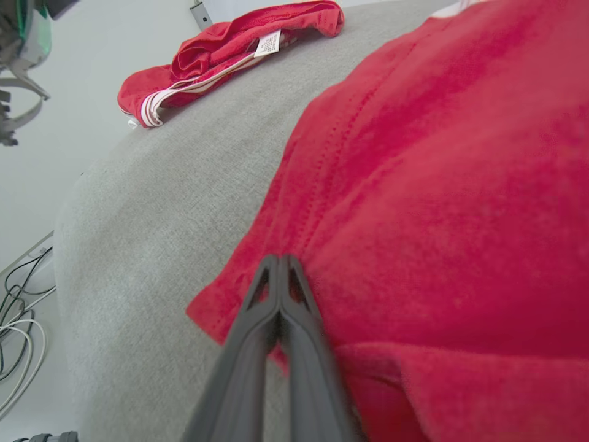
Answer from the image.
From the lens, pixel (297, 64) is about 268mm away.
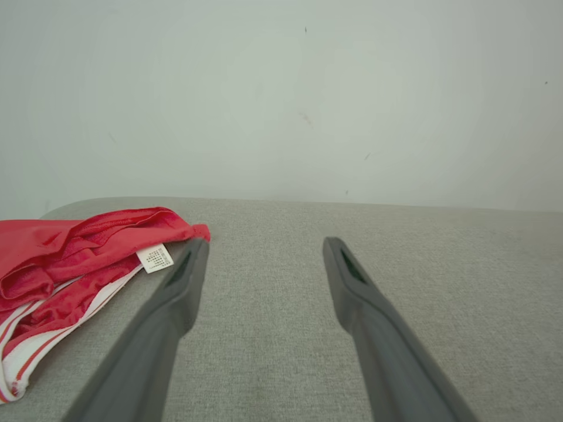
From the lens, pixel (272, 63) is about 586mm away.
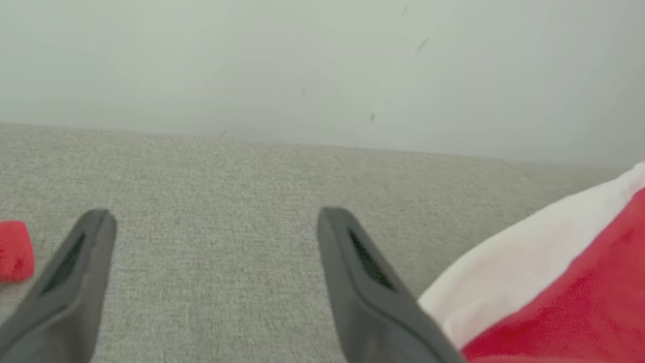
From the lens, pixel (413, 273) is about 231mm away.
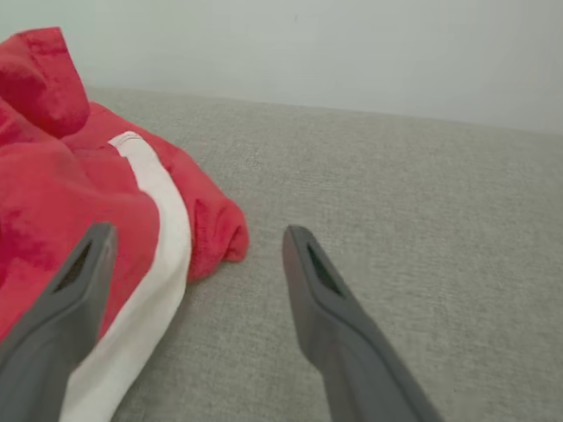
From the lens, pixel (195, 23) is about 567mm away.
